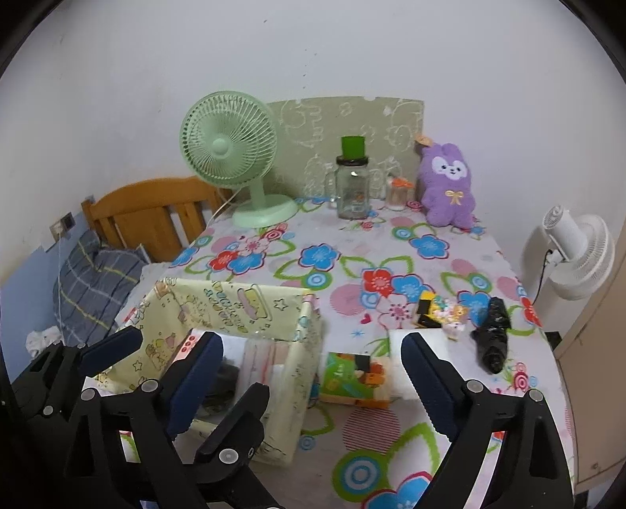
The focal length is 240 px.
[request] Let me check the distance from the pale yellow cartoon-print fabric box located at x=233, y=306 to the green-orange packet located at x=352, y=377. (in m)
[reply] 0.149 m
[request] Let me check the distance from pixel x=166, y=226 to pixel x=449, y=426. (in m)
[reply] 0.995 m
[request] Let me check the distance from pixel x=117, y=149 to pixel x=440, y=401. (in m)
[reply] 1.141 m
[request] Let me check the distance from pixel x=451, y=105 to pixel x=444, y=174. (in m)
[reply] 0.207 m
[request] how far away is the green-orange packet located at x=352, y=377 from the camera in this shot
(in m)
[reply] 0.221 m
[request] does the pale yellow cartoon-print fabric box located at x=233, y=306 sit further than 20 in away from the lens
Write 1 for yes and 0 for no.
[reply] 0
